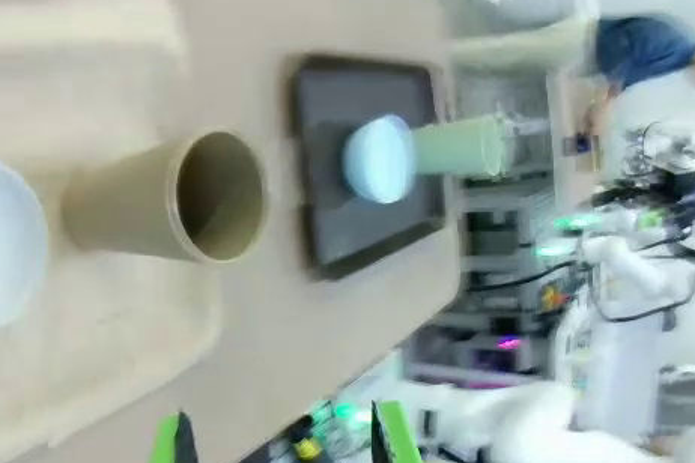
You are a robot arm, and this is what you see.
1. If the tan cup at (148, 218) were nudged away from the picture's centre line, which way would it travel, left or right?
Left.
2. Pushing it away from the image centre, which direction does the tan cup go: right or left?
Left.
